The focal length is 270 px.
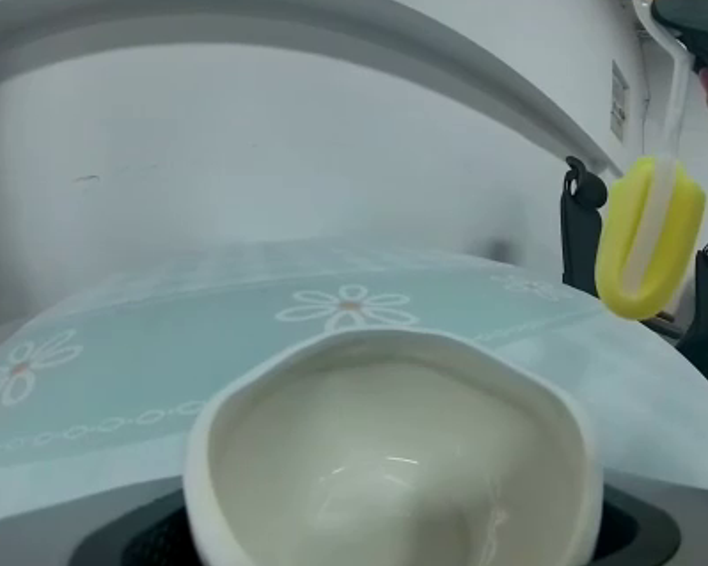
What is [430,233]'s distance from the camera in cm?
107.2

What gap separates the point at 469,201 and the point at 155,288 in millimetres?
1153

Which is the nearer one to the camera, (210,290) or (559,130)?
(210,290)

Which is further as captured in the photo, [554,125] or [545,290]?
[554,125]

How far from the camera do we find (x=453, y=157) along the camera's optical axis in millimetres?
1036

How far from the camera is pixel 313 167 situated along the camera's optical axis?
831 millimetres

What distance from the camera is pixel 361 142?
87.3 centimetres

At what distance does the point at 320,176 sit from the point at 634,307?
0.862 m

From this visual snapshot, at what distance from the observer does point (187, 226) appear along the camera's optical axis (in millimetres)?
715

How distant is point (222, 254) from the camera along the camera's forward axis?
63.4 centimetres

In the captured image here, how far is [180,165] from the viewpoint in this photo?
673 mm

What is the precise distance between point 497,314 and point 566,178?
104.5cm

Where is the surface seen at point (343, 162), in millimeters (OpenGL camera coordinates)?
(-40, 390, -866)

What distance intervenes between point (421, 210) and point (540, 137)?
3.122 feet

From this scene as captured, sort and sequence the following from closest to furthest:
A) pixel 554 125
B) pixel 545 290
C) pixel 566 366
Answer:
pixel 566 366 → pixel 545 290 → pixel 554 125

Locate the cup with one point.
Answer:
(391, 488)

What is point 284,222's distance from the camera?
832 millimetres

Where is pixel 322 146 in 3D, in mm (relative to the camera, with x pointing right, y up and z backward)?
(-104, 424, -826)
